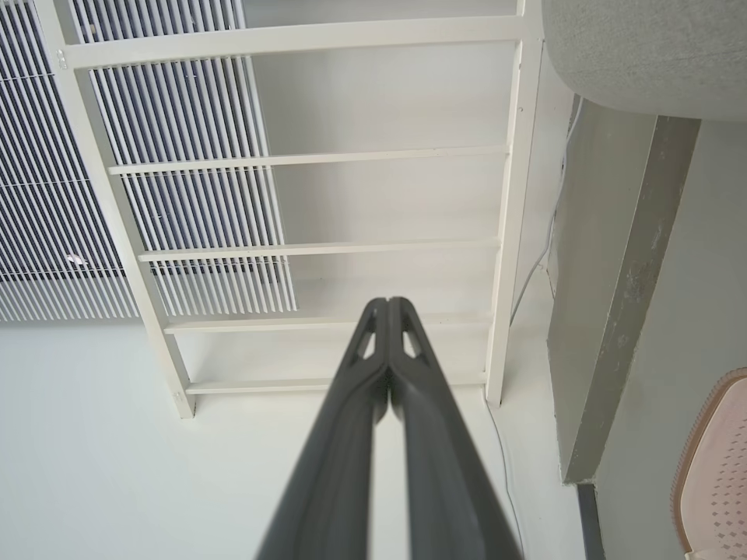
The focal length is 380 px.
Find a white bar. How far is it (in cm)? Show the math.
Position in the image: (465, 150)
Endpoints: (108, 170), (507, 148)
Size in the image = sqrt((507 - 108)^2 + (170 - 148)^2) = 400 px
Actual size ≈ 80.9 cm
Depth = focal length * actual size / size in the image = 380 * 80.9 / 400 = 76.9 cm
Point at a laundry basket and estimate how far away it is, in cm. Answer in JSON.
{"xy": [735, 446], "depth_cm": 41.8}
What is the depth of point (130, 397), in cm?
104.8
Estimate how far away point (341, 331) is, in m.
1.071
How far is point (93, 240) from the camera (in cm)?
100.7
